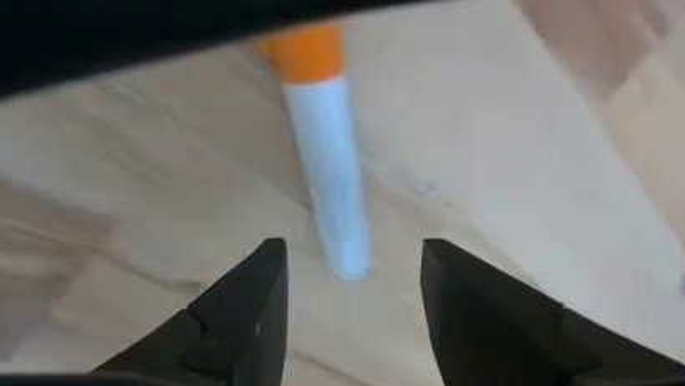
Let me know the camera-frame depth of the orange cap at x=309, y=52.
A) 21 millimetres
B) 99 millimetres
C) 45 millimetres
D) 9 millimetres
B
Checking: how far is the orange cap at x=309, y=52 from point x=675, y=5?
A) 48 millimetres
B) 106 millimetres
B
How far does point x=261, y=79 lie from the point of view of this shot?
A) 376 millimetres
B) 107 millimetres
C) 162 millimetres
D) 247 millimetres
B
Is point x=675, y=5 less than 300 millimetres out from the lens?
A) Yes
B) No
A
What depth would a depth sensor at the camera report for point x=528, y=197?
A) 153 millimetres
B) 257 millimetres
A
